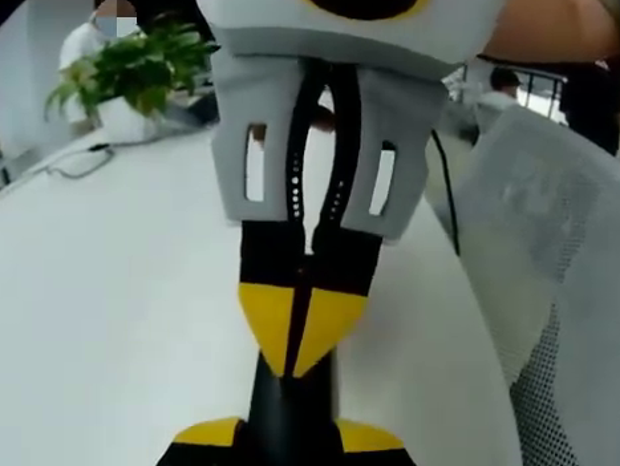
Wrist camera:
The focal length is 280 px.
The real-world distance between the spot at (x=175, y=380) and the remote control at (x=291, y=422) is approximately 2.7 in.
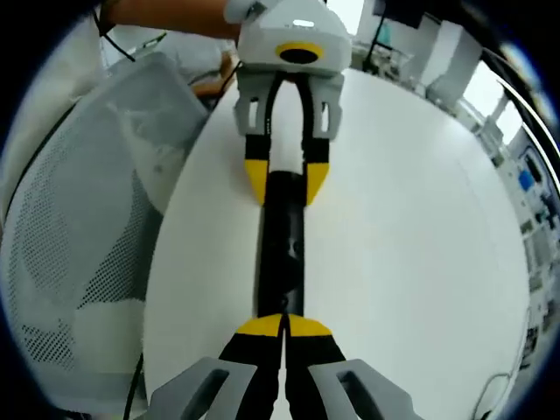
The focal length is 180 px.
The real-world distance between the remote at (x=282, y=254) and the spot at (x=248, y=80) is approximately 6.0 in.
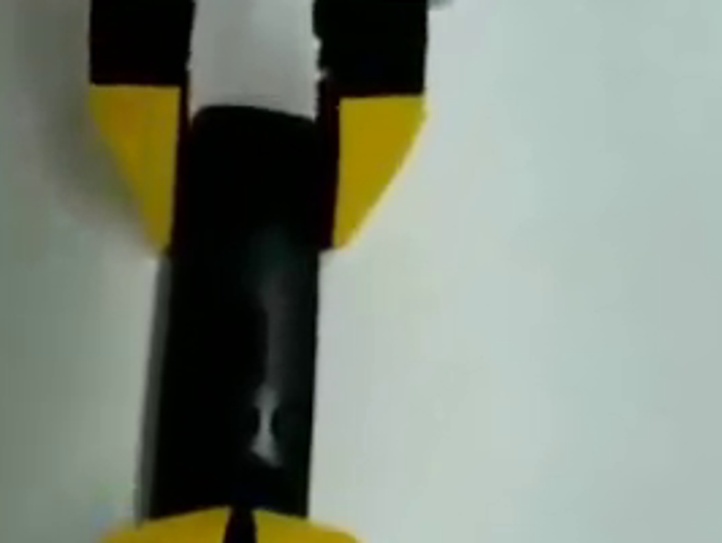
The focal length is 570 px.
The real-world distance between the remote at (x=240, y=321) and the spot at (x=150, y=185) is approximately 1.5 in.
